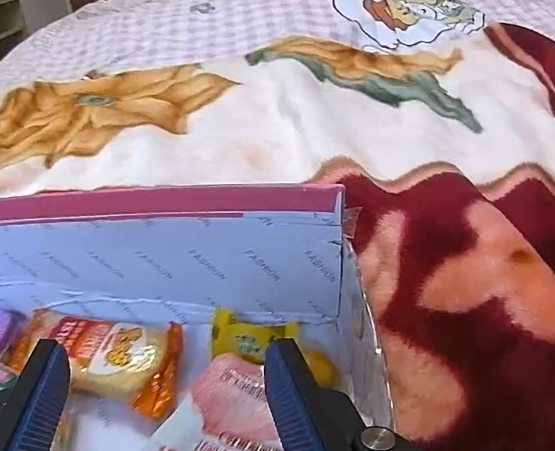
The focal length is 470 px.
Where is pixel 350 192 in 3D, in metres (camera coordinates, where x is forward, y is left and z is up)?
(0.314, -0.049, 0.022)

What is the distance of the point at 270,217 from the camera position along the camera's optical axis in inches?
7.69

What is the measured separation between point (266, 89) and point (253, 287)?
36.8 centimetres

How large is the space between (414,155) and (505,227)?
166mm

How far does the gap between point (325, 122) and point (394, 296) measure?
22.0 centimetres

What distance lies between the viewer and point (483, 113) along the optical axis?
18.22 inches

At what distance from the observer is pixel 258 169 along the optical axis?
0.394 meters

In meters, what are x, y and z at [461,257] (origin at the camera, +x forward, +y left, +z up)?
(0.227, -0.095, -0.016)

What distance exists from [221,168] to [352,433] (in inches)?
13.02

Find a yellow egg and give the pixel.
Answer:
[321,369]

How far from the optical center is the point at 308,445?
3.27 inches

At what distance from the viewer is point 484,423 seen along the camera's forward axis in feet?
0.534

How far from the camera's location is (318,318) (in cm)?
23.7

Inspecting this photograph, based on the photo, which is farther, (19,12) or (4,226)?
(19,12)

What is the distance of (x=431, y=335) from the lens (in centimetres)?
20.5

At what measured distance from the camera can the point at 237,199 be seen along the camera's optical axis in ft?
0.627

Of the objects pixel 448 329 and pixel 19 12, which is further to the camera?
pixel 19 12
